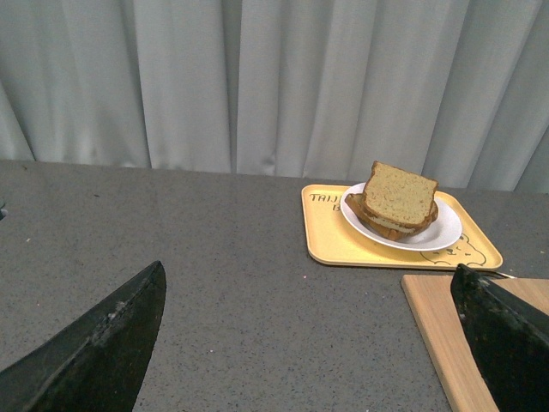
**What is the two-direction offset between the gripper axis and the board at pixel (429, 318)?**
right by 0.185 m, down by 0.258 m

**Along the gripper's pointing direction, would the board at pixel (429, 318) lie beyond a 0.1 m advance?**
yes

